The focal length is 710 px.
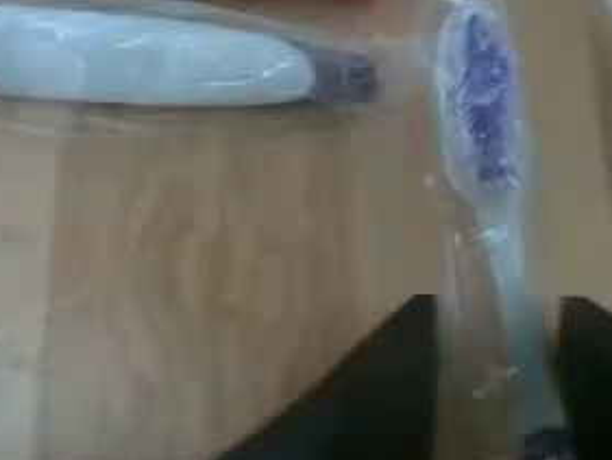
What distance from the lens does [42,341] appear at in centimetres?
9.7

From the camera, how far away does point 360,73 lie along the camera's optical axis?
3.94 inches

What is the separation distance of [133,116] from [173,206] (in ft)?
0.05

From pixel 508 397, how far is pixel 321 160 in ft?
0.14

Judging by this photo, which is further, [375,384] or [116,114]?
[116,114]

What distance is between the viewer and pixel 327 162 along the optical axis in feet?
0.33

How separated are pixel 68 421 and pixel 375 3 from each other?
0.07 metres

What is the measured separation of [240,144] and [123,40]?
2.0 centimetres

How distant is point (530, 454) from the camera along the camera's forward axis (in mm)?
88

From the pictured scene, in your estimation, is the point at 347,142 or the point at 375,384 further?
the point at 347,142

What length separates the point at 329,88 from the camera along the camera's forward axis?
0.327 ft

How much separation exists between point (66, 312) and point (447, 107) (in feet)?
0.19

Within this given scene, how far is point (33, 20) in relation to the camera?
9.9 cm

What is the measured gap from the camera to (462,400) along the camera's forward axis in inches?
3.57

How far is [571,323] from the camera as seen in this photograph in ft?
0.30

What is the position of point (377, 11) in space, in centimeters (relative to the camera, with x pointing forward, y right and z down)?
(10.4, 1.1, -3.3)

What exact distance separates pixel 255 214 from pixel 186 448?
0.102 feet

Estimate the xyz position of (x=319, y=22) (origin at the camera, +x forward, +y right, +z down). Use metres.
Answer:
(0.104, 0.002, -0.030)

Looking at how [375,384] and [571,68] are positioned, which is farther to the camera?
[571,68]

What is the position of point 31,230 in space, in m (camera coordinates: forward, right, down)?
(0.100, -0.035, 0.000)

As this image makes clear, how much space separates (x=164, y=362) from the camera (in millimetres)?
96
